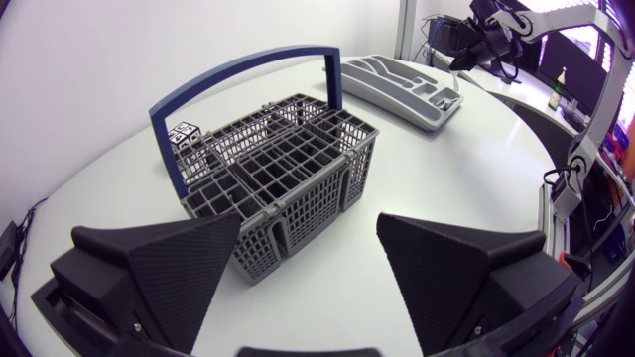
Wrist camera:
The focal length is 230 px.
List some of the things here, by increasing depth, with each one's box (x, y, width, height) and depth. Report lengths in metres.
1. gray dishwasher cutlery basket: [150, 46, 228, 238]; 0.226 m
2. black and white cube: [169, 122, 32, 30]; 0.377 m
3. gray plastic cutlery tray: [341, 55, 122, 76]; 0.503 m

